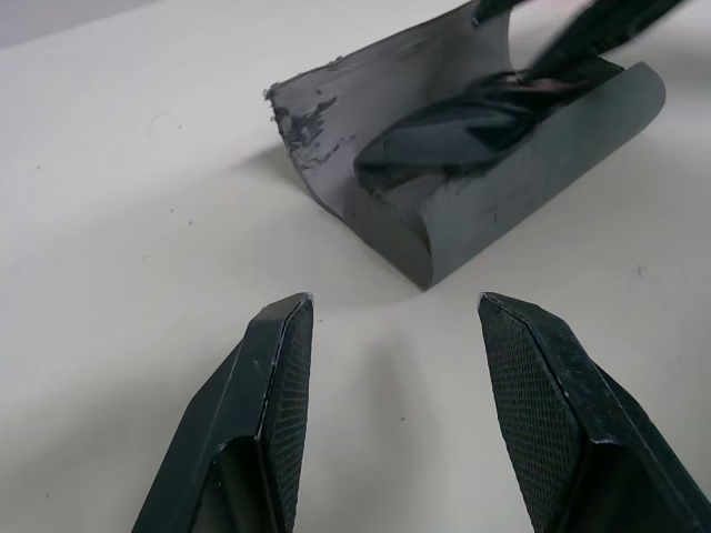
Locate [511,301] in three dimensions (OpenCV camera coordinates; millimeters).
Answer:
(34, 8, 96)

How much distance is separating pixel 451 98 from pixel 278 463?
0.637 feet

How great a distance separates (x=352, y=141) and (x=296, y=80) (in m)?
0.039

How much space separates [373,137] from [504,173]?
2.58 inches

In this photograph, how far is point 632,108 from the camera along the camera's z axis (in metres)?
0.199

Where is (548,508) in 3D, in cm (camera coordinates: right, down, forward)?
(3.0, 3.8, 6.9)

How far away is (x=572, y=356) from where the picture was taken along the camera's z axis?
0.071 m

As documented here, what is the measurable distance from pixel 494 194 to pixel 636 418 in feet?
0.388

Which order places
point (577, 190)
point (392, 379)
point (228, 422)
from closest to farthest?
1. point (228, 422)
2. point (392, 379)
3. point (577, 190)

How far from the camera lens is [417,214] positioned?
15.4 centimetres

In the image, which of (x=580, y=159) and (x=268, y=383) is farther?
(x=580, y=159)

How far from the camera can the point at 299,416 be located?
0.267 feet

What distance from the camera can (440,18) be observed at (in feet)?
0.640

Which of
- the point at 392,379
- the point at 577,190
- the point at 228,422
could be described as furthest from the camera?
the point at 577,190

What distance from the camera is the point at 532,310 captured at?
8.7 centimetres

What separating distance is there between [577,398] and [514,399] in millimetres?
20

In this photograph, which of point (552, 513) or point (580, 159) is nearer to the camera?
point (552, 513)

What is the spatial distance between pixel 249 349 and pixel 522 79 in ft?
0.635

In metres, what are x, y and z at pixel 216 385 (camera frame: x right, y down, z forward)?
(-0.022, 0.018, 0.067)

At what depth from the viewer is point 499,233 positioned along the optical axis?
0.180 m

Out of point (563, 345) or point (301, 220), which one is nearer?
point (563, 345)

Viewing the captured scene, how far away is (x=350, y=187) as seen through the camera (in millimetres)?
196

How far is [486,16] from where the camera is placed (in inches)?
7.92
